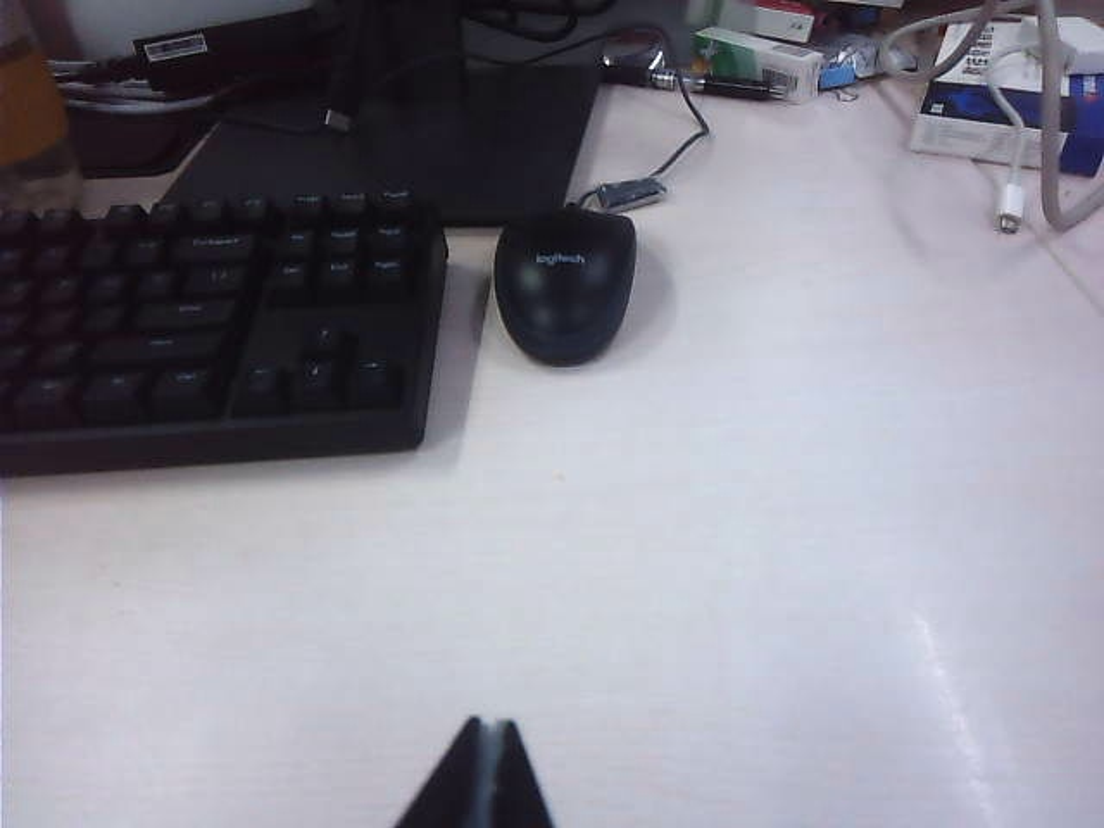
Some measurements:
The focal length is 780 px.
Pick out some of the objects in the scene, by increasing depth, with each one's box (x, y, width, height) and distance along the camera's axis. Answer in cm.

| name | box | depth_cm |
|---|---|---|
| black keyboard | [0, 193, 447, 281] | 30.9 |
| black computer mouse | [493, 207, 144, 159] | 31.8 |
| white charging cable | [985, 45, 53, 190] | 38.8 |
| plastic bottle | [0, 0, 81, 212] | 40.9 |
| blue and white box | [909, 21, 195, 155] | 43.8 |
| black monitor stand | [169, 0, 431, 226] | 46.8 |
| green and white box | [695, 28, 128, 76] | 50.6 |
| black power adapter | [133, 9, 200, 84] | 52.3 |
| black pen | [602, 64, 183, 36] | 55.5 |

